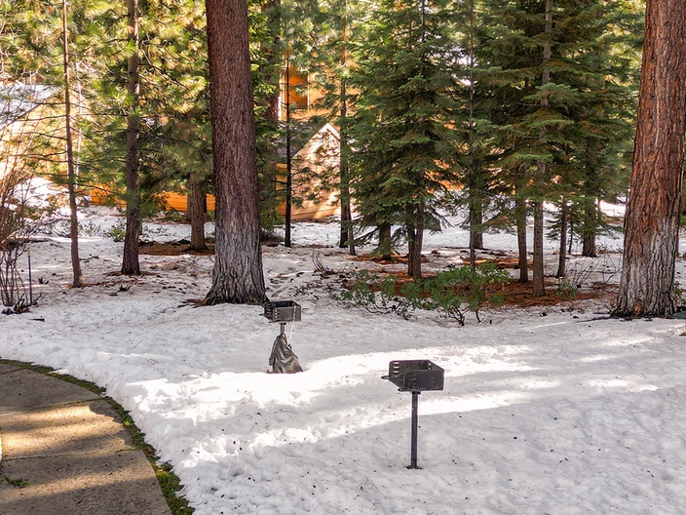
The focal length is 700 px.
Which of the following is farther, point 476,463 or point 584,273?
point 584,273

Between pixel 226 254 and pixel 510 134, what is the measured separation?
623 centimetres

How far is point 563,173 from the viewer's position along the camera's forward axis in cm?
1340

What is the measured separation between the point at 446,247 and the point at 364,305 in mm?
10622

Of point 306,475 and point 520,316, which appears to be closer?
point 306,475

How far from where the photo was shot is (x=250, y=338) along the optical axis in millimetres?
9293

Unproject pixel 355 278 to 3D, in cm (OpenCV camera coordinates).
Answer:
(22, 41, 1422)

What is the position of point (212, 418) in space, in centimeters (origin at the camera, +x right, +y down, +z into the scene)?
(-120, 148, 644)

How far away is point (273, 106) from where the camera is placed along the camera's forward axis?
20703mm

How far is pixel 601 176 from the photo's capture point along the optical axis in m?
14.4

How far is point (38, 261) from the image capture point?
1719 cm

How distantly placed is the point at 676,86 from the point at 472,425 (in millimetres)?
6052

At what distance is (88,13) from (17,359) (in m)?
7.69

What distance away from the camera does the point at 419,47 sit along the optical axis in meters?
13.4

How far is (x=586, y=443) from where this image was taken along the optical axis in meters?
6.02

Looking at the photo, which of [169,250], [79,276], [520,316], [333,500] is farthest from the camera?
[169,250]

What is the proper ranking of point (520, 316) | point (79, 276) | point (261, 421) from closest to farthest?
point (261, 421) → point (520, 316) → point (79, 276)

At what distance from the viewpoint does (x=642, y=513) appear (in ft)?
16.2

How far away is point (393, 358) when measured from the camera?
27.6 feet

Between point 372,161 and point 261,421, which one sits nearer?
point 261,421

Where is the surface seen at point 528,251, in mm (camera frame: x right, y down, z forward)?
(5692, -209, 22081)

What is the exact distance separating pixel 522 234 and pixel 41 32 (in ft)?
34.9

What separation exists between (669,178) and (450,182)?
17.4 feet
